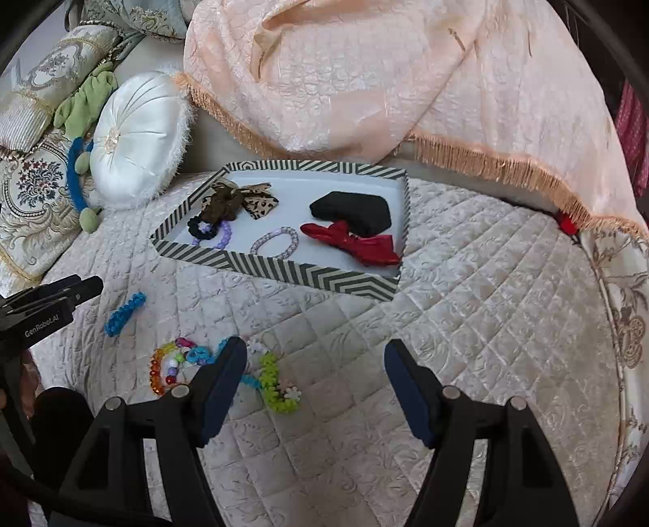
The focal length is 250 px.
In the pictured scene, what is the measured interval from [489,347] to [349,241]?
0.598ft

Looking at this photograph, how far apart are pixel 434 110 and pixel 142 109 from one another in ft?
1.890

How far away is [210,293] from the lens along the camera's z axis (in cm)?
26.7

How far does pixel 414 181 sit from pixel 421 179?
19 millimetres

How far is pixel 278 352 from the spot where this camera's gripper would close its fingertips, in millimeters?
94

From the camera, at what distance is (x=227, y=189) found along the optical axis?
1.178 feet

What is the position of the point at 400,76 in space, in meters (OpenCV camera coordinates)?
(0.135, -0.314, 0.275)

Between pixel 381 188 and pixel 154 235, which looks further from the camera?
pixel 381 188

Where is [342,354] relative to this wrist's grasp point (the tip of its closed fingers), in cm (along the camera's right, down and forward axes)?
(2.4, 3.0, 7.7)

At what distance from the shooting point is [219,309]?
0.251 meters

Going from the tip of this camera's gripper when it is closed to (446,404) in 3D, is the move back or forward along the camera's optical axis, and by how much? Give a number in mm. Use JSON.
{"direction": "back", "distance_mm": 64}

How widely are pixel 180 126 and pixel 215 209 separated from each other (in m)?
0.277

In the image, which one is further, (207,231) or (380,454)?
(207,231)

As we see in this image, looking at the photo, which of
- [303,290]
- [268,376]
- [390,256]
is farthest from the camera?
[303,290]

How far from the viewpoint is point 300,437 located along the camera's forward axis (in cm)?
15.9

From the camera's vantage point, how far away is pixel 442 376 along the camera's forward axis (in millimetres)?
179

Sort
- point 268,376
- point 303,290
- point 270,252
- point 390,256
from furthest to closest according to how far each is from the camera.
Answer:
point 270,252
point 303,290
point 390,256
point 268,376

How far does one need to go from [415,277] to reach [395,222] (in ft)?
0.303

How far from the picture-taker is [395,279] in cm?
20.8

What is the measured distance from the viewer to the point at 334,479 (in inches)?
5.28

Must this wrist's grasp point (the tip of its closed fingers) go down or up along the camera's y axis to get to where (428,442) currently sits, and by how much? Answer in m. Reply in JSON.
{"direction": "down", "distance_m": 0.016}

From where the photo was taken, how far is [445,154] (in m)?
0.328

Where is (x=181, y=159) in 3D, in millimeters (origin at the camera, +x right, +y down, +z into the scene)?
(-279, -249, 429)

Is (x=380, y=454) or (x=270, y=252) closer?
(x=380, y=454)

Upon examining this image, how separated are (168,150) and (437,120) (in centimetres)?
51.5

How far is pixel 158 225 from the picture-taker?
0.393 m

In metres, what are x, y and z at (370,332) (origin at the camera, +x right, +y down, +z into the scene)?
(0.051, 0.050, 0.218)
